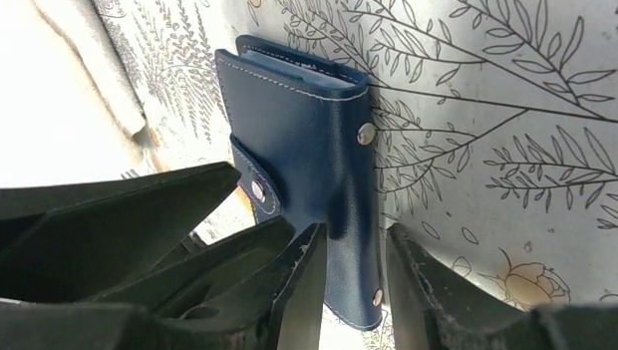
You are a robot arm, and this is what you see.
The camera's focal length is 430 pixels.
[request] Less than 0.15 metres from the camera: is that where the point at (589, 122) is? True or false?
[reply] True
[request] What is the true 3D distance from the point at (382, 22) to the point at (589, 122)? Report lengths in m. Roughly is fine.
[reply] 0.06 metres
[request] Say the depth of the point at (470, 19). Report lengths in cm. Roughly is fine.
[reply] 9 centimetres
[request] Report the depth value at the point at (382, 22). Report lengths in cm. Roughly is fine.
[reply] 11 centimetres
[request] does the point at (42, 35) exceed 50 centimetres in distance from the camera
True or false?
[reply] False
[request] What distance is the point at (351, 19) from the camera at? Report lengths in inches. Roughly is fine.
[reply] 5 inches
